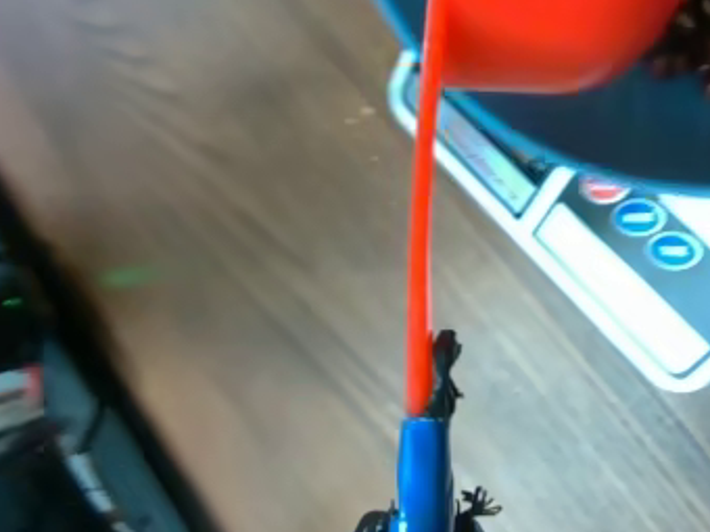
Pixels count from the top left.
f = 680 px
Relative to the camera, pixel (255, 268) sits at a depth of 35.9cm.
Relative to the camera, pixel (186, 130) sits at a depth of 38.1cm.
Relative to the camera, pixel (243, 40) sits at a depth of 33.5cm.
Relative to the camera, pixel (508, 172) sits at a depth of 22.5cm.
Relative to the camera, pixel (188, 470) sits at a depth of 44.6cm.
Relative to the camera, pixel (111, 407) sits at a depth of 47.3cm.
